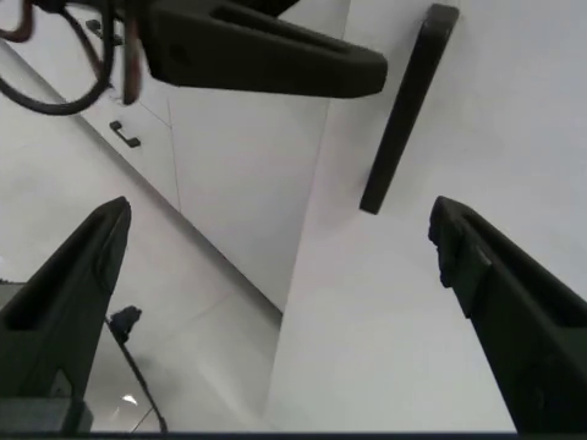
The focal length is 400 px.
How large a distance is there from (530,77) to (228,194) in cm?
51.6

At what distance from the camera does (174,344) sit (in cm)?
76.1

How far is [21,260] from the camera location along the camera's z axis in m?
0.853

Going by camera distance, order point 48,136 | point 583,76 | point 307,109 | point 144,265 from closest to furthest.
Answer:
1. point 583,76
2. point 307,109
3. point 144,265
4. point 48,136

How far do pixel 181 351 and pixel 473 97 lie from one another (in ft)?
2.174

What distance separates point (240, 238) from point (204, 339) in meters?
0.210

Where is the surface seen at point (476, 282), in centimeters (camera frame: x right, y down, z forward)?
(4.4, 1.5, 10.1)

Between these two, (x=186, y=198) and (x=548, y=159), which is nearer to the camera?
(x=548, y=159)

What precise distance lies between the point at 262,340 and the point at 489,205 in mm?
547

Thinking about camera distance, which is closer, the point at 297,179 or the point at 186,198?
the point at 297,179

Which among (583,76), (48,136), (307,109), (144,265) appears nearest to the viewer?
(583,76)

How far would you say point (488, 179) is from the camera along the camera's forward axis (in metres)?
0.328

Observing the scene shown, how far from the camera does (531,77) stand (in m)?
0.279

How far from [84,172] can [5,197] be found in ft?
0.665

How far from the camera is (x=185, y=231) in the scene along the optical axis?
3.055 ft

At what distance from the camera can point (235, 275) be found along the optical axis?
86.3 cm

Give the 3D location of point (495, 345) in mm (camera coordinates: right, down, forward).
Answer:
(45, 28, 95)

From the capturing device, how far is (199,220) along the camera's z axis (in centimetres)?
87.8

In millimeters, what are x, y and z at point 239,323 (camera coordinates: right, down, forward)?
(-110, 207, 794)

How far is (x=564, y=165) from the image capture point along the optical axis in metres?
0.288

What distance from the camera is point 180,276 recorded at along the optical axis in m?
0.854

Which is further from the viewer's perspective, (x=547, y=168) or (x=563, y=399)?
(x=547, y=168)
